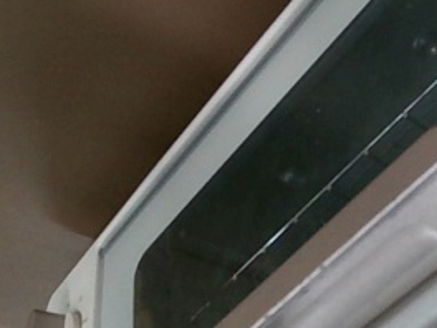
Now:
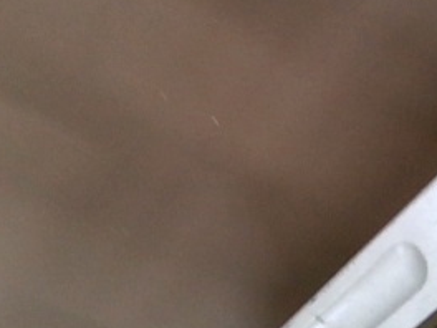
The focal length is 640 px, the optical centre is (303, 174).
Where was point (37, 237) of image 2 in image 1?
out of view
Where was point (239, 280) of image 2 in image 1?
out of view
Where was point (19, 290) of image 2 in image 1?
out of view
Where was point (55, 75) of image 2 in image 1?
out of view
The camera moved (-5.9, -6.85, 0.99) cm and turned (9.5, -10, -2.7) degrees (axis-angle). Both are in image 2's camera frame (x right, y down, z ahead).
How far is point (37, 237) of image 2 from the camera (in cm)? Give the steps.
In image 1: out of view, so can't triangulate
Estimated depth: about 28.6 cm
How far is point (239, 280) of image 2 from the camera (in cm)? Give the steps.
In image 1: out of view, so can't triangulate
Estimated depth: about 30.5 cm
